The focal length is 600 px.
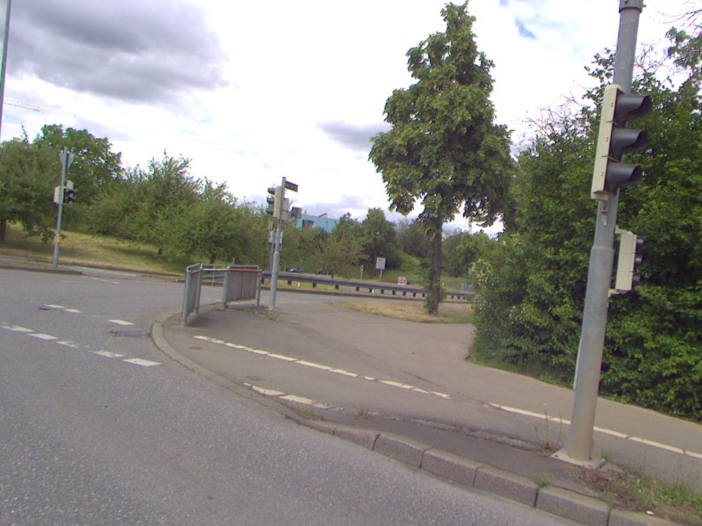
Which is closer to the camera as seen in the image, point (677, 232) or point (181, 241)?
point (677, 232)

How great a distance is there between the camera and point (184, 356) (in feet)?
28.0

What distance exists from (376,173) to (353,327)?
11.4 metres

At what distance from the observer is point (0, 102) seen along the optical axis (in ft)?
73.0

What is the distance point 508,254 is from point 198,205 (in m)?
34.6

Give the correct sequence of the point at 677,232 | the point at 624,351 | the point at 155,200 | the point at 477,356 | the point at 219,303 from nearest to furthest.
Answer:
1. the point at 677,232
2. the point at 624,351
3. the point at 477,356
4. the point at 219,303
5. the point at 155,200

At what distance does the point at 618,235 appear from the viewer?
481 cm

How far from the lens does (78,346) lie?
8.79 meters

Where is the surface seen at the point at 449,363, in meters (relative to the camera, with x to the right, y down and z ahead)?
(1.84, 1.81, 10.93)

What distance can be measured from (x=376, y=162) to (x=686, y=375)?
1470cm

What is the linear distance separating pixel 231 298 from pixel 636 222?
33.4ft

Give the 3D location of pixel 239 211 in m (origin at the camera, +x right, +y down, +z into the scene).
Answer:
(-7.82, -3.49, 43.79)

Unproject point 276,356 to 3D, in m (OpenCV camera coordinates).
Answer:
(-1.12, 1.39, 9.34)

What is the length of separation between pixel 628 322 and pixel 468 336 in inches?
290

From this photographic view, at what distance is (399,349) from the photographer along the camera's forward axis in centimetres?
1190

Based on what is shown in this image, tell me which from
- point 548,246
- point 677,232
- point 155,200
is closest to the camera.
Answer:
point 677,232

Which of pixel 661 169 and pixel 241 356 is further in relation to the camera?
pixel 661 169

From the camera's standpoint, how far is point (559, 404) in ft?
26.3

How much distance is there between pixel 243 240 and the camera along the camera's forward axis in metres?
45.5

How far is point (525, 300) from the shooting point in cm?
1159

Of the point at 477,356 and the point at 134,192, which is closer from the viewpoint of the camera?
the point at 477,356

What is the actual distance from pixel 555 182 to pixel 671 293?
3076 millimetres

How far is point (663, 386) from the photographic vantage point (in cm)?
861
